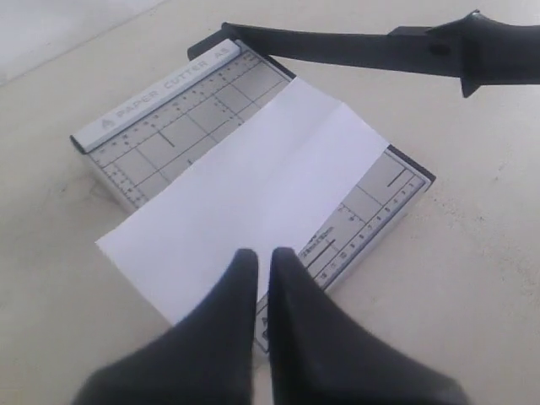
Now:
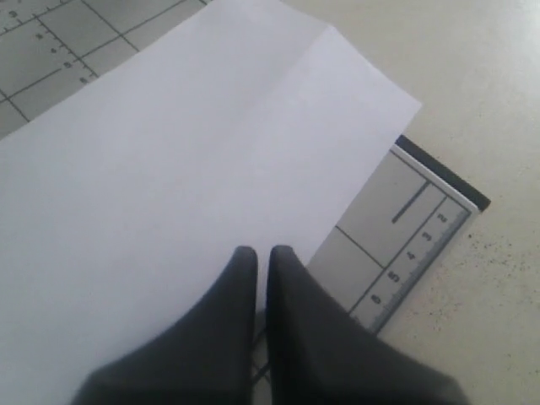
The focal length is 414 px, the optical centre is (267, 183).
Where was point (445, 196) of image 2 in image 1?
[413, 175]
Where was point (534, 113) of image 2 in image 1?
[466, 134]
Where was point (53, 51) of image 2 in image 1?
[223, 111]
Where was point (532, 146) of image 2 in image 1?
[463, 150]
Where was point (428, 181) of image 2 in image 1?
[405, 168]
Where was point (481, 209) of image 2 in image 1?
[431, 180]
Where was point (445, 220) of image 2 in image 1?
[412, 186]
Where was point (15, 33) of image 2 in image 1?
[205, 103]
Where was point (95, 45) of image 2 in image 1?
[242, 107]
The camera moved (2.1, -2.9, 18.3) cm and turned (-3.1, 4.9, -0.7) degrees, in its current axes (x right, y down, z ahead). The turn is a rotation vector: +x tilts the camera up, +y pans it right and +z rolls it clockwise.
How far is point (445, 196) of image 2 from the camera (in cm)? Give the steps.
Match in image 1: (413, 175)
Lens distortion: small
Corrected for the turn = (413, 175) rotated by (3.1, -4.9, 0.7) degrees = (375, 155)
Parallax in x = 375 - 445 = -70 px
Pixels from centre = 375 - 267 = 108 px
Depth = (focal length * move right - pixels from centre * move ahead) / parallax = (414 * 2.1 - 108 * 18.3) / (-70) = (869.4 - 1976.4) / (-70) = -1107 / (-70) = 15.8 cm
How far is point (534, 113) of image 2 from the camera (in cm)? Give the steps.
Match in image 1: (466, 134)
Lens distortion: small
Corrected for the turn = (466, 134) rotated by (3.1, -4.9, 0.7) degrees = (426, 115)
Parallax in x = 426 - 534 = -108 px
Pixels from centre = 426 - 267 = 159 px
Depth = (focal length * move right - pixels from centre * move ahead) / parallax = (414 * 2.1 - 159 * 18.3) / (-108) = (869.4 - 2909.7) / (-108) = -2040.3 / (-108) = 18.9 cm
